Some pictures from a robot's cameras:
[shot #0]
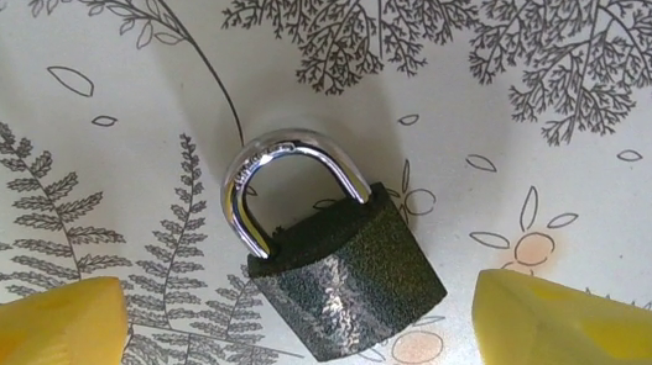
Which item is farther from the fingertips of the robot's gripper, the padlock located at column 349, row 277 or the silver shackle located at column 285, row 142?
the silver shackle
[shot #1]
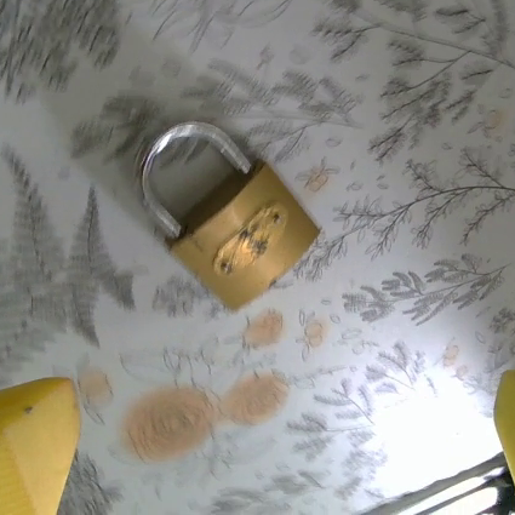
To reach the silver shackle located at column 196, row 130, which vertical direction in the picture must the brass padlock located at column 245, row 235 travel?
up
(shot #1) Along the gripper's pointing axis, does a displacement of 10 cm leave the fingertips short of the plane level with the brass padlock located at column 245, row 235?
no
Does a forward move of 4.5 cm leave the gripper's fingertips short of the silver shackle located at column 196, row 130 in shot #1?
yes
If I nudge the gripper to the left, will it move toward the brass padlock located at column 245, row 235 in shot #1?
yes
